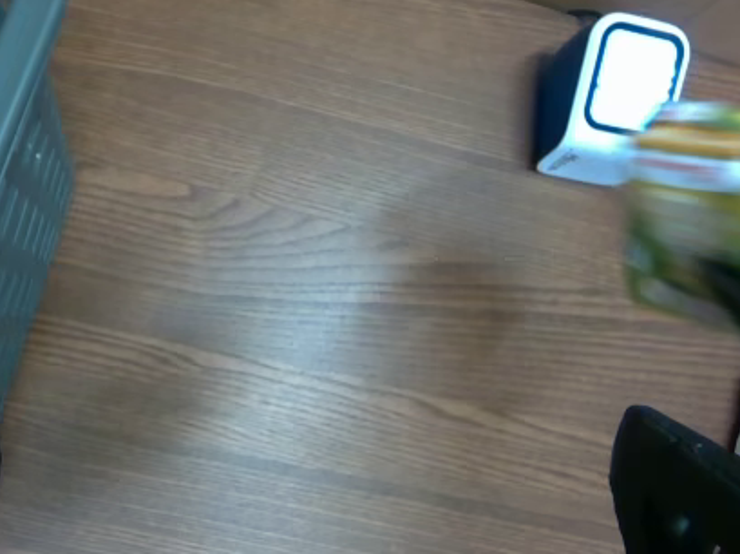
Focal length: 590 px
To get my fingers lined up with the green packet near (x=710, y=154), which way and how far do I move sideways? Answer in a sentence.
The lateral offset of the green packet near (x=710, y=154) from the gripper fingertips is 201 mm right.

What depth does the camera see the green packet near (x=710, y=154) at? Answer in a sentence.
In camera coordinates, the green packet near (x=710, y=154) has a depth of 282 mm.

